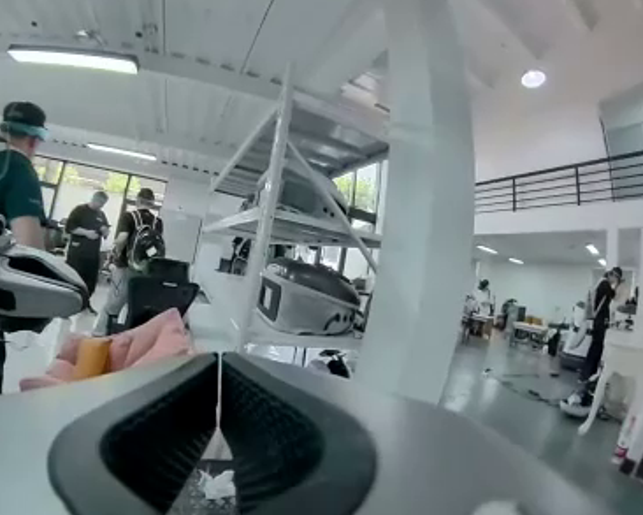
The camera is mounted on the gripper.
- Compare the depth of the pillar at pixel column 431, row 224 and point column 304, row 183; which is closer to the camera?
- the pillar at pixel column 431, row 224
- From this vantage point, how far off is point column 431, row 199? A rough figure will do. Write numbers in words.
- eighty-two centimetres
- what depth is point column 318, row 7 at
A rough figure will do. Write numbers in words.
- one hundred seventeen centimetres
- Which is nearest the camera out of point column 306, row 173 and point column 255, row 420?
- point column 255, row 420
